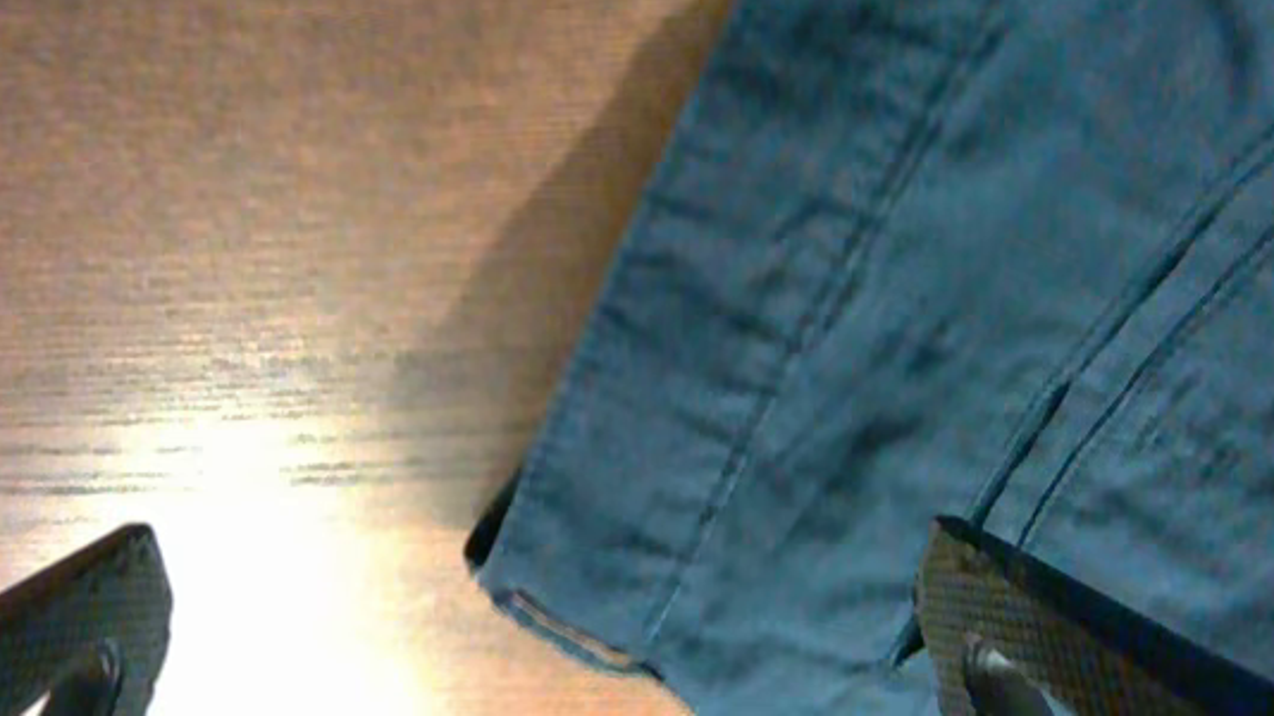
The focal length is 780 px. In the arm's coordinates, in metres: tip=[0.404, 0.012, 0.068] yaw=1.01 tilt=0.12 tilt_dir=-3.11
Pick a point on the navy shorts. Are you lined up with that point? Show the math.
Navy shorts: pixel (953, 311)
Spot straight below the gripper: (568, 320)
Error right in the picture ~ 0.080 m
Error up in the picture ~ 0.006 m
Picture right, in the arm's axes = (cos(yaw), sin(yaw)) = (cos(1.01), sin(1.01)) = (0.532, 0.847)
Picture up, in the arm's axes = (-sin(yaw), cos(yaw)) = (-0.847, 0.532)
Move = error right * picture right + error up * picture up = 0.080 * (0.532, 0.847) + 0.006 * (-0.847, 0.532) = (0.037, 0.071) m
Target = tip + move = (0.404, 0.012) + (0.037, 0.071) = (0.441, 0.083) m
Length of the move = sqrt(0.037**2 + 0.071**2) = 0.080 m
Lined up (within 0.02 m)? 0.080 >= 0.02, so no
